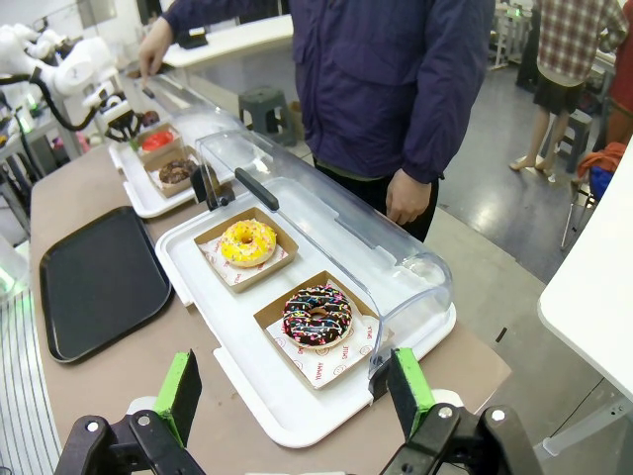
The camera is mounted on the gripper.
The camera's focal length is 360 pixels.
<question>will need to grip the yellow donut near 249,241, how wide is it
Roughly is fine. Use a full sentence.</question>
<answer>The physical width of the yellow donut near 249,241 comes out to 4 inches.</answer>
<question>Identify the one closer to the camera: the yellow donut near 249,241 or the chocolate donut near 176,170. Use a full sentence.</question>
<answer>The yellow donut near 249,241 and the chocolate donut near 176,170 differ in depth, and the closer of them is the yellow donut.</answer>
